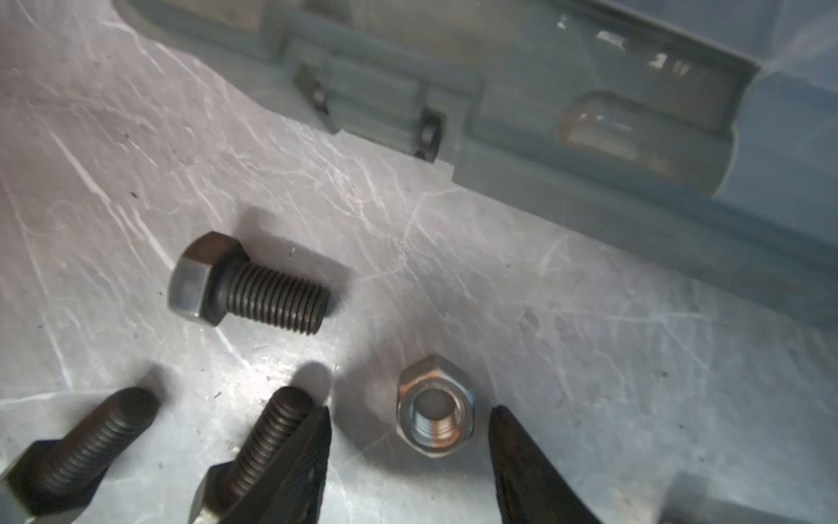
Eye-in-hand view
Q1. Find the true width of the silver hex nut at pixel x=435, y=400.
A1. 2.4 cm.

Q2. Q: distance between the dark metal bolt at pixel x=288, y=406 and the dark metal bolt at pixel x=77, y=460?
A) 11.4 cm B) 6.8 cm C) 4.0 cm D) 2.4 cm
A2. B

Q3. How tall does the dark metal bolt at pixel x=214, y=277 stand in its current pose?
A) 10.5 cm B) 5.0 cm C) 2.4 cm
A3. C

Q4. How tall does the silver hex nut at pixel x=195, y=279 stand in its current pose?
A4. 2.4 cm.

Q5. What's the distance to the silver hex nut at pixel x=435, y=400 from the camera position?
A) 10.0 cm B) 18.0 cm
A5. A

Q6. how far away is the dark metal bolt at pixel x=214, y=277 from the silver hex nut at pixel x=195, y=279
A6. 0.5 cm.

